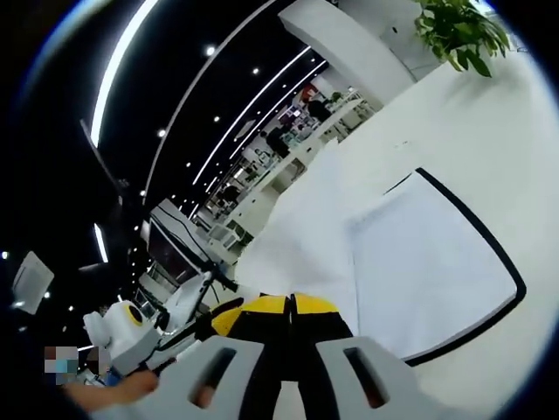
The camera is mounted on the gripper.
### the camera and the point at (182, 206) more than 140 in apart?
yes

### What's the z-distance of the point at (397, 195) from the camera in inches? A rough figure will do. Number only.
12

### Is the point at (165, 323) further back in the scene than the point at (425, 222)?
yes

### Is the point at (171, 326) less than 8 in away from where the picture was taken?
no

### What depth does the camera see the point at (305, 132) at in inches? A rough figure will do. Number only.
151

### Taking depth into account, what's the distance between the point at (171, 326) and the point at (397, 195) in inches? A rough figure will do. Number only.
29

